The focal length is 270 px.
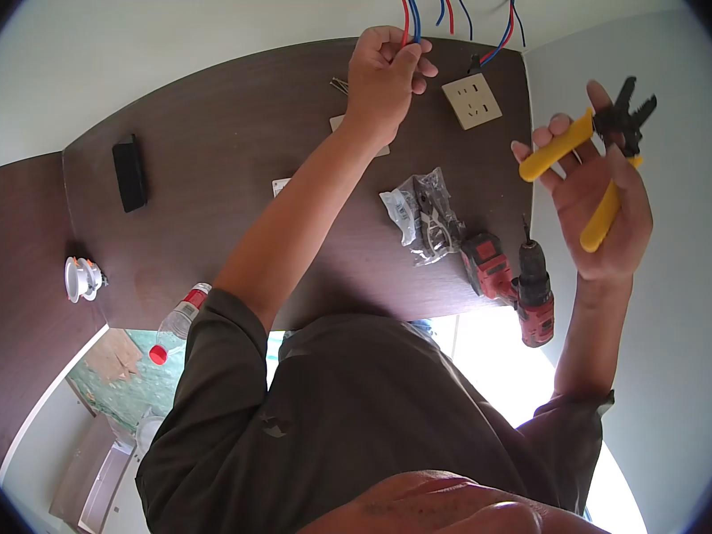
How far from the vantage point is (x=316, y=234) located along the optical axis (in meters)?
0.285

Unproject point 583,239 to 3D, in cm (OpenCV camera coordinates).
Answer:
(17.5, -1.9, 15.4)

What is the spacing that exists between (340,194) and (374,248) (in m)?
0.256

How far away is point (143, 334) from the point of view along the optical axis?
4.968 feet

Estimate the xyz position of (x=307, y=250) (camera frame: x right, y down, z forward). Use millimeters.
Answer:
(-52, -17, 291)

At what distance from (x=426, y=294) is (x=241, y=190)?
419 mm

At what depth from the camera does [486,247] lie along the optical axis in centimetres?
46.7

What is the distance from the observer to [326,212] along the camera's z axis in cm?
27.3

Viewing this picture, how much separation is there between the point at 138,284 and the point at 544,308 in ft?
2.779

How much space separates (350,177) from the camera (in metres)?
0.263

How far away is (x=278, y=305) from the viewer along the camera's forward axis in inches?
11.36

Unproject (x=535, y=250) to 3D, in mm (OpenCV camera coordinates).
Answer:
(216, -18, 277)

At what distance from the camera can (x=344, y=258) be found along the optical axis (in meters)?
0.534

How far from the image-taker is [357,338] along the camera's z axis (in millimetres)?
404

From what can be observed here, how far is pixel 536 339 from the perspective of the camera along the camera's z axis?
0.318 m

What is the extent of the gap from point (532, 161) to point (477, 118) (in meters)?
0.269
